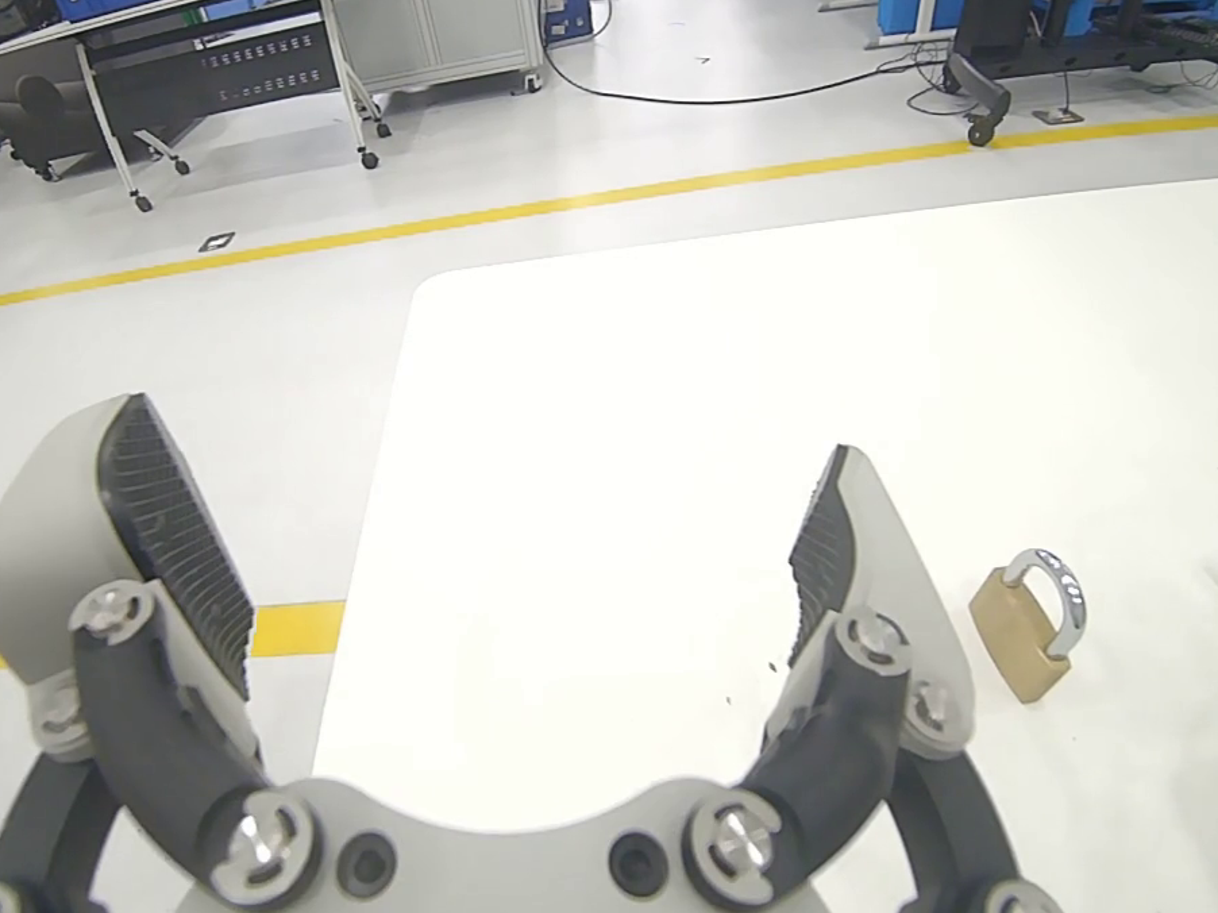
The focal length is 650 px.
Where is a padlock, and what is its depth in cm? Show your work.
Pixel: (1022, 625)
Opposite edges: (1001, 567), (1066, 671)
Size in the image = sqrt((1066 - 1001)**2 + (671 - 567)**2) = 123 px
Real size ~ 4.3 cm
Depth = focal length * real size / size in the image = 650 * 4.3 / 123 = 22.7 cm
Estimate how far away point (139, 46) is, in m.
2.726
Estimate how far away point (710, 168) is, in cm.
223.7
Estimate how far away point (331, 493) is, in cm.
147.5
